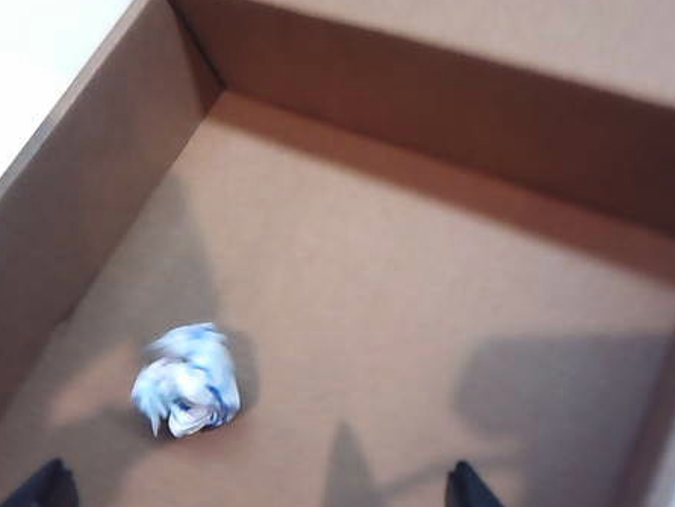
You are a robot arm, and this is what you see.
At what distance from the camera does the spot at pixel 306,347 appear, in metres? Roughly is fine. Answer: 0.24
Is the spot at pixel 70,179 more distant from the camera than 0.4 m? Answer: No
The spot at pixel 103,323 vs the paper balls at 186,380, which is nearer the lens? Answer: paper balls at 186,380
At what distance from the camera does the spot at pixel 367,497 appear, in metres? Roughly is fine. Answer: 0.21
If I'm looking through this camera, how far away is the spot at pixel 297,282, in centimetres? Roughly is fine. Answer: 25
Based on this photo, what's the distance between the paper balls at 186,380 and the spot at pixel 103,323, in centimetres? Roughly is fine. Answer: 6
